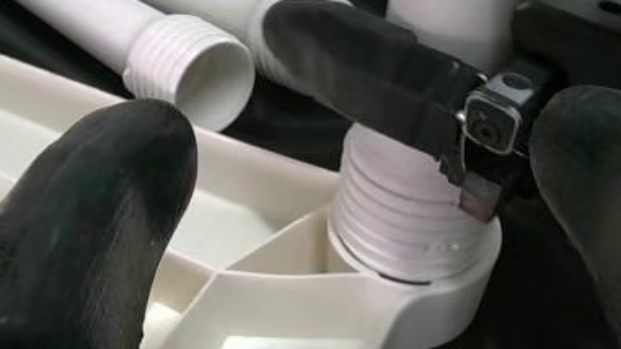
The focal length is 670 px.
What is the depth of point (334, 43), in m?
0.15
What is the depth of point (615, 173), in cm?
7.9
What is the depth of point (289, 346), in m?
0.20
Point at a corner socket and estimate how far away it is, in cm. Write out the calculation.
Position in the image: (411, 251)
Edges: (338, 187), (496, 256)
Span in pixels = sqrt((496 - 338)^2 + (256 - 187)^2) = 172 px
Physical span ≈ 5.3 cm
Depth = focal length * physical span / span in pixels = 670 * 5.3 / 172 = 20.6 cm
